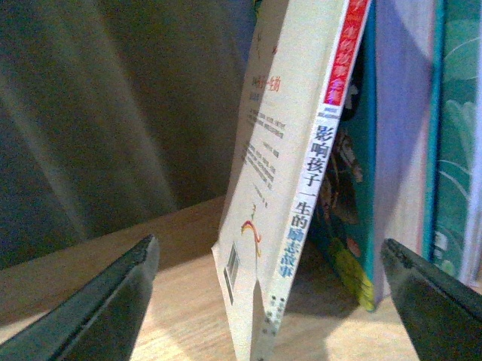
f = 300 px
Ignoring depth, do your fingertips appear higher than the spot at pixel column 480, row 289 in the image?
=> yes
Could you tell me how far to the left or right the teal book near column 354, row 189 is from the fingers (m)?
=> right by 0.055
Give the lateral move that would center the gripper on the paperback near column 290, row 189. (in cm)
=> right by 1.0
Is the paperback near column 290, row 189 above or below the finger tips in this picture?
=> above
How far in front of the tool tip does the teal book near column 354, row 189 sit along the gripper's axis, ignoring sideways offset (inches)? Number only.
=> 2.6
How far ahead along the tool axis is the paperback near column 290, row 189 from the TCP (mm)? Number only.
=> 24
